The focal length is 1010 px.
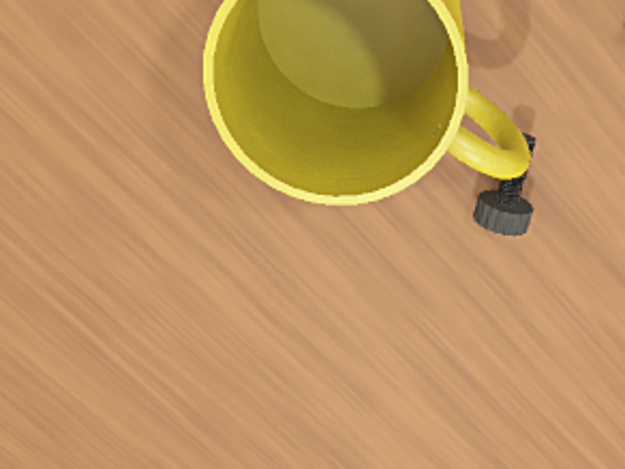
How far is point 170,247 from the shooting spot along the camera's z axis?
18.06 inches

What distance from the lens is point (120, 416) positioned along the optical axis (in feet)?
1.65

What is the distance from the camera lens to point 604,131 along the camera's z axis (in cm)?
41.4

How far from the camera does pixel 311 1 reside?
0.40 meters

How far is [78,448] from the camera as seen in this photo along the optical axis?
513 mm

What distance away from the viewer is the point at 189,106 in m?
0.43

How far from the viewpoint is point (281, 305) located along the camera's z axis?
46.6 centimetres
